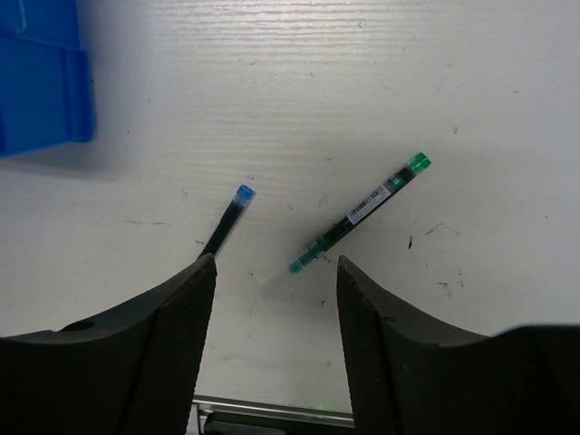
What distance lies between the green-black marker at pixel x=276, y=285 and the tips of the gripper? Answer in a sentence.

The Euclidean distance from the gripper fingertips to the green-black marker is 10.9 cm.

